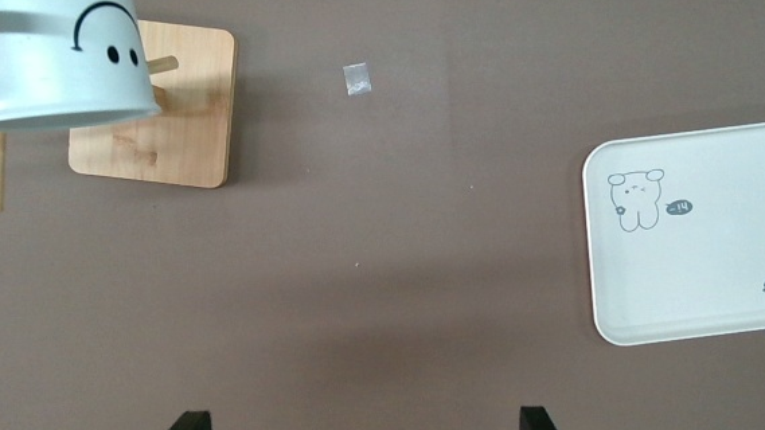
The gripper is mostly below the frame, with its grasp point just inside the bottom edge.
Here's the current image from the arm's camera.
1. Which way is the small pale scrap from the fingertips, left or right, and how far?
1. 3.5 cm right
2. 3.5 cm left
2
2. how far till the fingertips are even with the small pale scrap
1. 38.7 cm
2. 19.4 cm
1
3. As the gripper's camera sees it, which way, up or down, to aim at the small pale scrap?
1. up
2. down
1
